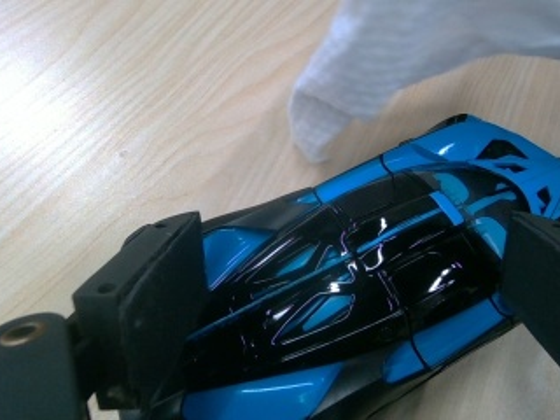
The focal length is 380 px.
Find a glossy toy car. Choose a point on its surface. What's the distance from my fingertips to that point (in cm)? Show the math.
Where the fingertips would meet: at (349, 235), depth ≈ 11.4 cm
Glossy toy car: at (354, 301), depth ≈ 9.2 cm
Forward = object depth - fingertip depth = 9.2 - 11.4 = -2.2 cm
Right of the fingertips ≈ -0.1 cm
Down from the fingertips ≈ 1.5 cm
Total distance = sqrt(forward^2 + right^2 + down^2) = sqrt((-2.2)^2 + (-0.1)^2 + 1.5^2) = 2.7 cm
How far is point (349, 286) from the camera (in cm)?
9.3
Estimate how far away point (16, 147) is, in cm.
16.2
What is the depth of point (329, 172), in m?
0.153
